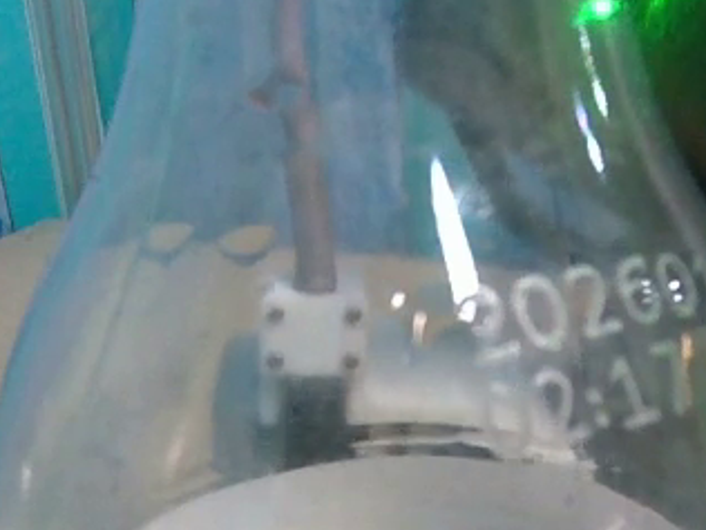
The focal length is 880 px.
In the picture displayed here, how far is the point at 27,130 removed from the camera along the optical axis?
79.4 cm

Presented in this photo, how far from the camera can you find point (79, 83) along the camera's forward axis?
0.81 meters

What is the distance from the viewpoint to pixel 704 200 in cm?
15.0

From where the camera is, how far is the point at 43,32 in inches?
31.12

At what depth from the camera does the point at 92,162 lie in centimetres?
83.0

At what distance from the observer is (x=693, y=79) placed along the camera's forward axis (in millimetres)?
130

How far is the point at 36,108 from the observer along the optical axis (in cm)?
80.1
